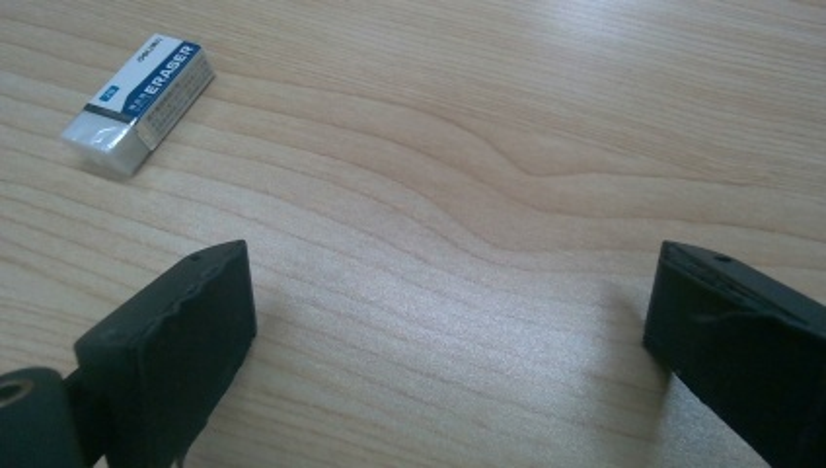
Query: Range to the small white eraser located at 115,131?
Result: It's 111 mm away.
